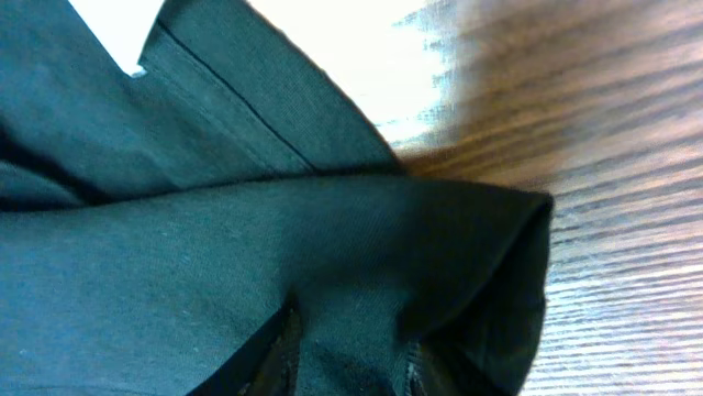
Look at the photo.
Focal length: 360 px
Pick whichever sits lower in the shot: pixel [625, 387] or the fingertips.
pixel [625, 387]
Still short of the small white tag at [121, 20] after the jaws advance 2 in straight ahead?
nope
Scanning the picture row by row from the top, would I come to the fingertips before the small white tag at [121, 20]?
nope
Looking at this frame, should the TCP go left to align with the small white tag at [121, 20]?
yep
